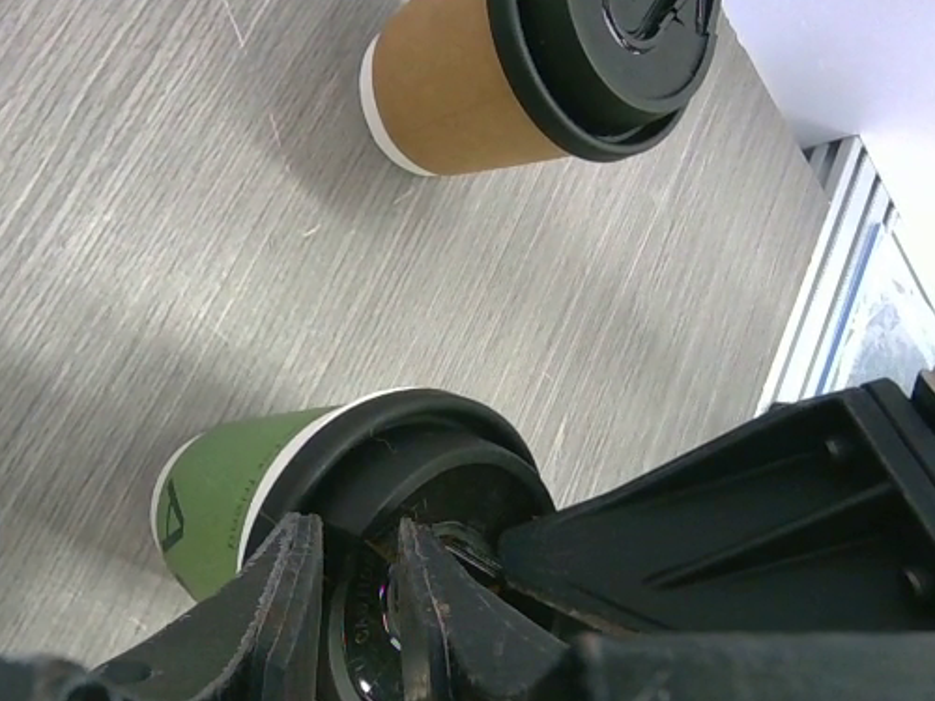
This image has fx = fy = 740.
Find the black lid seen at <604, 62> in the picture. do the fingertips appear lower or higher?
Lower
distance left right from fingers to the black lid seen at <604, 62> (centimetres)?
Right 7.1 cm
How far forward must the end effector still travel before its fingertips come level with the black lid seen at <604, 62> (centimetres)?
Around 13.4 cm
